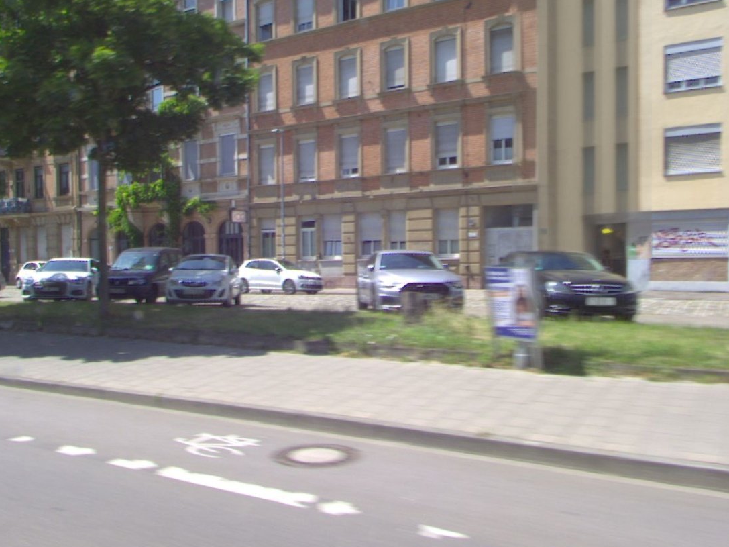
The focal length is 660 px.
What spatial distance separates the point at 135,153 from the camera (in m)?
15.3

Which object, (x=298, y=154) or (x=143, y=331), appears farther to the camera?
(x=298, y=154)

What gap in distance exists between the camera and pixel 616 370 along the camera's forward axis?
307 inches

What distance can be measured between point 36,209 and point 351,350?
125ft

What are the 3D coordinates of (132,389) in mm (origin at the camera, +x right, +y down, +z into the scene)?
(-2910, 1400, 8149)

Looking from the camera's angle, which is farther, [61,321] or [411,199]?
[411,199]

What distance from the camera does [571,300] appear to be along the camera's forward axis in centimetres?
1164

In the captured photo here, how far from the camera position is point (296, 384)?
7905 mm

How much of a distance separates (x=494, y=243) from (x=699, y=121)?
819cm

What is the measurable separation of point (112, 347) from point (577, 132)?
753 inches

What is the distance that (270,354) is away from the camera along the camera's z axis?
1008cm

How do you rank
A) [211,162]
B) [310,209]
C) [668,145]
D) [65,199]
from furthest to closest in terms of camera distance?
[65,199], [211,162], [310,209], [668,145]

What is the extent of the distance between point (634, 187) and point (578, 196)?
6.34 feet

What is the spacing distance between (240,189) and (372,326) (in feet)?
76.7

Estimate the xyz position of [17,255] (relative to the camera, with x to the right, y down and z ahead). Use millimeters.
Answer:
(-22807, -1135, 42363)

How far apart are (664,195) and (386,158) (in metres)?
11.1

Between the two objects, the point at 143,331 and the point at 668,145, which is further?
the point at 668,145

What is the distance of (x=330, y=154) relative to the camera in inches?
1183

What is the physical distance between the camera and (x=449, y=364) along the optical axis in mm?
8699

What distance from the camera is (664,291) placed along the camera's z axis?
76.6 feet

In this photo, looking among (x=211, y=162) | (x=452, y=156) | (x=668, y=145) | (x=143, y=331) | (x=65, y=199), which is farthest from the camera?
(x=65, y=199)

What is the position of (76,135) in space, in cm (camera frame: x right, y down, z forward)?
(-619, -285, 1392)

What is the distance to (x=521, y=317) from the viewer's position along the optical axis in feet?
26.5
